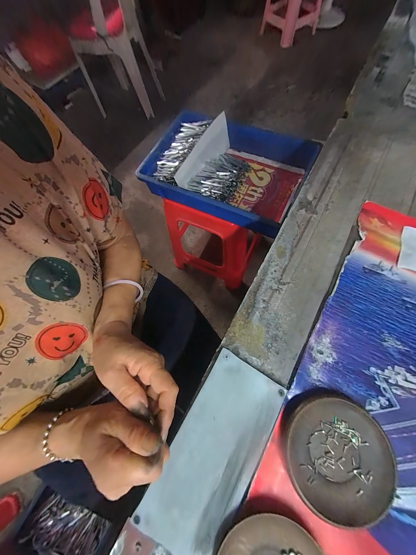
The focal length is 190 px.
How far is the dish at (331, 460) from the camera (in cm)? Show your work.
Opposite edges: (340, 395), (340, 527)
Physical span ≈ 14.9 cm
Span in pixels = 527 - 395 = 132 px
Distance = focal length · physical span / span in pixels = 190 · 14.9 / 132 = 21.4 cm
